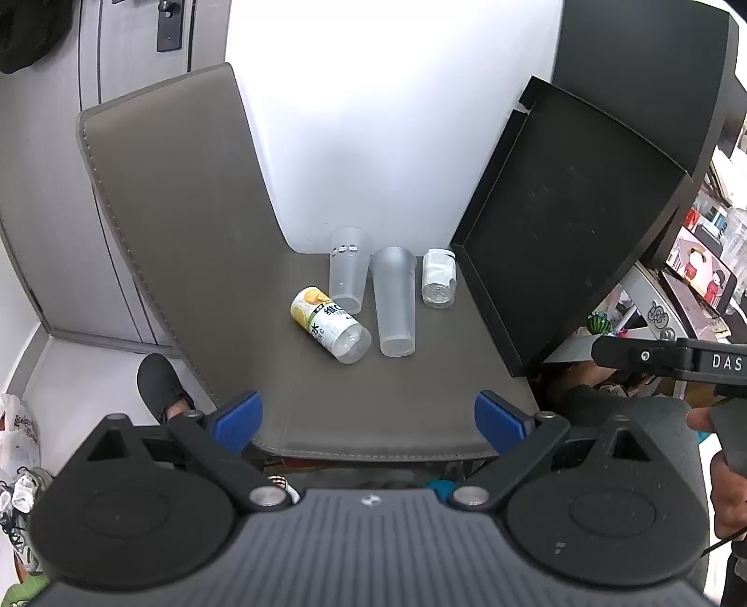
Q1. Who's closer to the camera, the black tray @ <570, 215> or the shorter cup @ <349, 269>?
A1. black tray

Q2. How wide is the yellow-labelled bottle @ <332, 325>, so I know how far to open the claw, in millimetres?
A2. 59

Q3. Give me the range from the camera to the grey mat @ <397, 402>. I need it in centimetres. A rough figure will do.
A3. 47

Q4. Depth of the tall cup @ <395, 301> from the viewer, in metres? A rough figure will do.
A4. 0.54

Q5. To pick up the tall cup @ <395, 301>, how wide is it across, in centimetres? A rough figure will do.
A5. 6

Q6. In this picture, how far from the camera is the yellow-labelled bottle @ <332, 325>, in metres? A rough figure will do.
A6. 0.49

